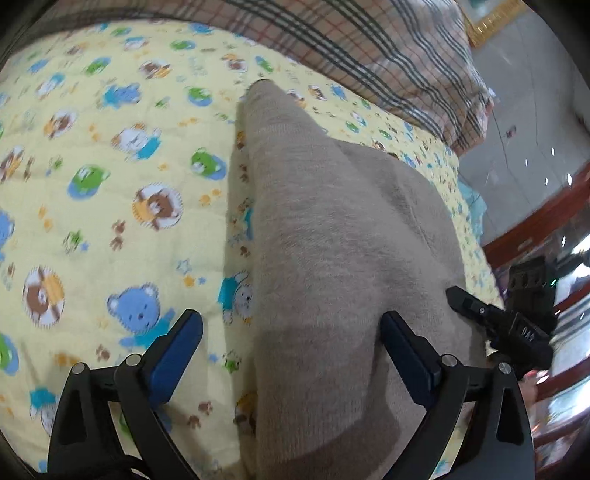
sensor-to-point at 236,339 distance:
125 mm
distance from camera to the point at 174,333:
83 mm
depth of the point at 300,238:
113 mm
